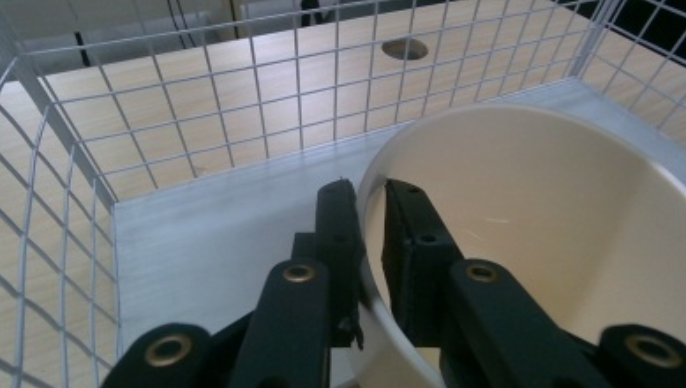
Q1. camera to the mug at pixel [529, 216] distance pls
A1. 7 inches

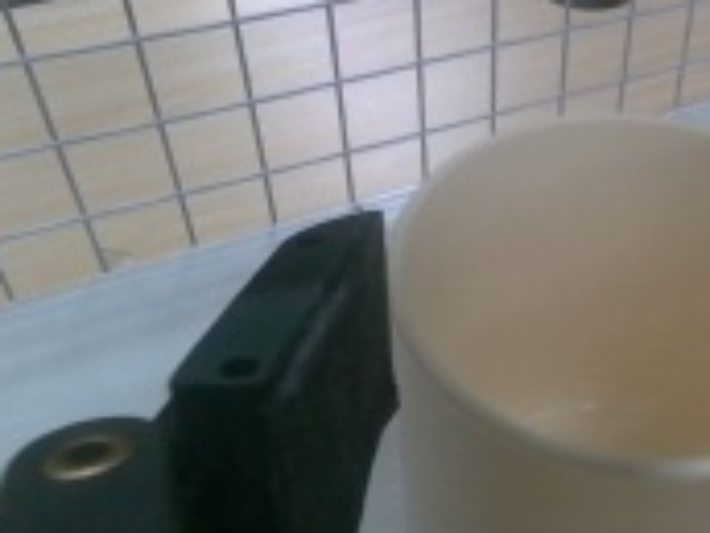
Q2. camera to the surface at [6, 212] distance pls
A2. 13 inches

